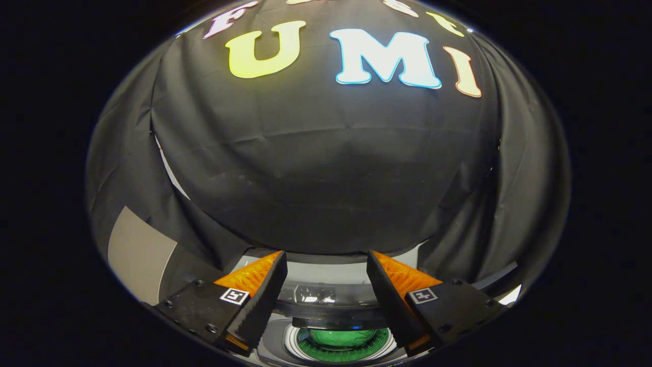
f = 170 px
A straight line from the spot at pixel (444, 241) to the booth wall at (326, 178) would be 33 in long.
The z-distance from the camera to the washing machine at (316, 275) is 39 in.
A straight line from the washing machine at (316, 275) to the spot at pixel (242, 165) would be 35 in long.
